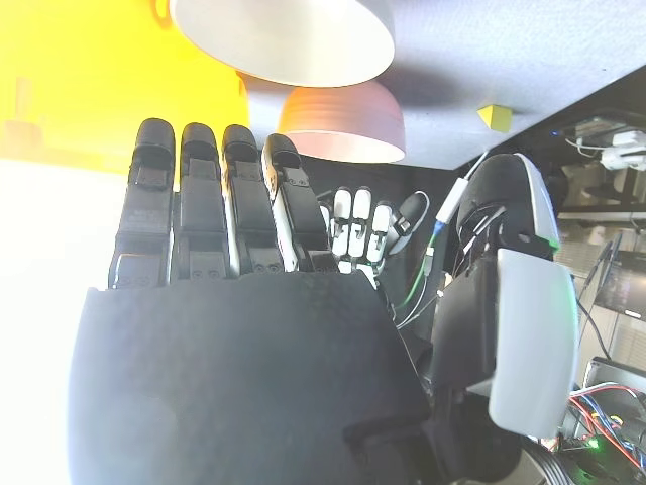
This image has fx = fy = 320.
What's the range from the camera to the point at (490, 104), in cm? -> 37.4cm.
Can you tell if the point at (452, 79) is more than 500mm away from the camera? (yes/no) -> No.
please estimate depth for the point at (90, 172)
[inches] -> 7.1in.
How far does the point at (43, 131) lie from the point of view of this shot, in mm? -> 161mm.
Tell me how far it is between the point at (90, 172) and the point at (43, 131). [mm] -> 28mm.
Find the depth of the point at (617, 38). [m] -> 0.216m.
